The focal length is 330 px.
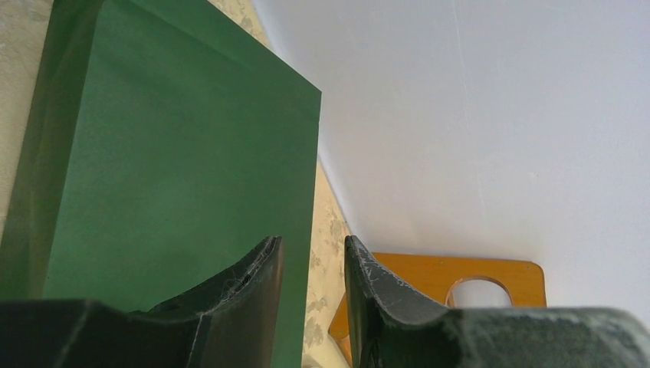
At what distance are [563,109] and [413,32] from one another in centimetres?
19.4

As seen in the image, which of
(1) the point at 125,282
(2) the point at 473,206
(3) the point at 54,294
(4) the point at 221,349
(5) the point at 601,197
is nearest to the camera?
(4) the point at 221,349

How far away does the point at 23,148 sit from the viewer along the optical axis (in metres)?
0.218

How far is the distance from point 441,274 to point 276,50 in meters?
0.446

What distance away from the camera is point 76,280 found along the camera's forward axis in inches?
6.91

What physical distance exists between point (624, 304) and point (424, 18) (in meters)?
0.520

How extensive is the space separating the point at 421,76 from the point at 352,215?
297mm

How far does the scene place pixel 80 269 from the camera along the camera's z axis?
0.581 feet

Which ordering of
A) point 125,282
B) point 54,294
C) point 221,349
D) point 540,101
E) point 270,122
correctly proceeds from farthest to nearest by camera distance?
point 540,101 → point 270,122 → point 125,282 → point 54,294 → point 221,349

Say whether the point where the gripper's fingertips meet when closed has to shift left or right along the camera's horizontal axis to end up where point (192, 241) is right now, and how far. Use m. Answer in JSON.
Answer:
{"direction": "left", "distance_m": 0.090}

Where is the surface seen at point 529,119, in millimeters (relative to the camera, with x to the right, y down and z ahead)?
(241, -83, 395)

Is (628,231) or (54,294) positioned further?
(628,231)

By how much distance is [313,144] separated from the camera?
374mm

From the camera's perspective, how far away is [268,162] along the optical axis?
30.6cm

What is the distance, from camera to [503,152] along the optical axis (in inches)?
17.12

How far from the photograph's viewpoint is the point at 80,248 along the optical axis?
178mm

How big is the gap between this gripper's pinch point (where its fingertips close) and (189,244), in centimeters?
12.5

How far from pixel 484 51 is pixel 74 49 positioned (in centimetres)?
38.0

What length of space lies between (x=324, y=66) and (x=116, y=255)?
366mm

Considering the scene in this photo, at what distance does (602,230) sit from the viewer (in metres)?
0.442

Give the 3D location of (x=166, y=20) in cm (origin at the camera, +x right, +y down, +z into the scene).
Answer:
(-11.3, -11.6, 22.7)

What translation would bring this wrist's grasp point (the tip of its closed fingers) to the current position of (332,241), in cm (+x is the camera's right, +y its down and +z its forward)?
(1.2, 6.9, 42.3)

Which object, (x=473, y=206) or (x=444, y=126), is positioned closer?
(x=444, y=126)

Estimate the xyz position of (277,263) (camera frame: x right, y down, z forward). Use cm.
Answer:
(-2.0, 2.9, 12.7)

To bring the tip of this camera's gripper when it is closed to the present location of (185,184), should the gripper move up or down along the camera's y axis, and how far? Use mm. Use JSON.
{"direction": "up", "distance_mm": 26}

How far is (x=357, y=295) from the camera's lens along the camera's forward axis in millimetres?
89

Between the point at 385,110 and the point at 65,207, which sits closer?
the point at 65,207
